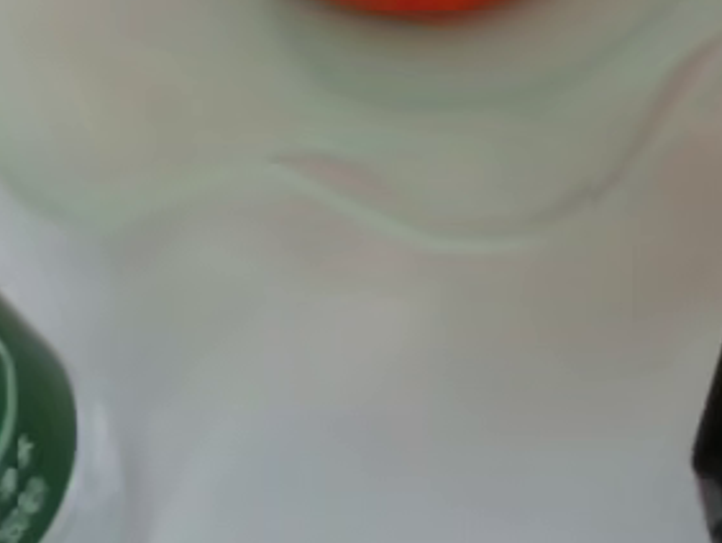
### Estimate how far from the lens the spot at pixel (561, 262) is.
27.1 cm.

### what depth is the spot at pixel (467, 405) at
26.2 cm.

### Compute the depth of the spot at pixel (234, 188) in camera coordinates.
30.1 cm.

### I'd like the distance from the camera to the spot at pixel (170, 231).
30.0 cm.

### What distance separates the spot at pixel (597, 32) from the camera?
29.4 cm.

### Could you estimate how far the spot at pixel (60, 183) is from the camera?
31.4 cm.

### Say whether the spot at pixel (387, 229) is located less than 14 cm from the camera that shot this.
No.

